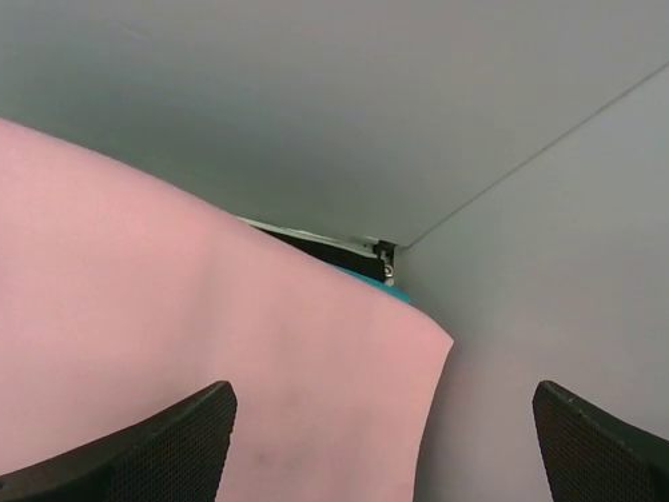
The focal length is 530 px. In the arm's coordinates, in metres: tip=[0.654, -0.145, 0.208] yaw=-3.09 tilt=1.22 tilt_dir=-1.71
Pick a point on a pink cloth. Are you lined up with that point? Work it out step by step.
Pink cloth: at (115, 295)
Where the gripper would land if it went straight down: (288, 424)
Offset right in the picture ~ -0.073 m
Offset up in the picture ~ 0.042 m
Picture right, in the arm's axes = (cos(yaw), sin(yaw)) = (cos(-3.09), sin(-3.09)) = (-0.999, -0.052)
Picture up, in the arm's axes = (-sin(yaw), cos(yaw)) = (0.052, -0.999)
Move = offset right * picture right + offset up * picture up = -0.073 * (-0.999, -0.052) + 0.042 * (0.052, -0.999) = (0.075, -0.038) m
Goal = tip + move = (0.654, -0.145) + (0.075, -0.038) = (0.729, -0.183) m
Length of the move = sqrt(0.075**2 + (-0.038)**2) = 0.084 m
Lined up (within 0.02 m)? 0.084 >= 0.02, so no
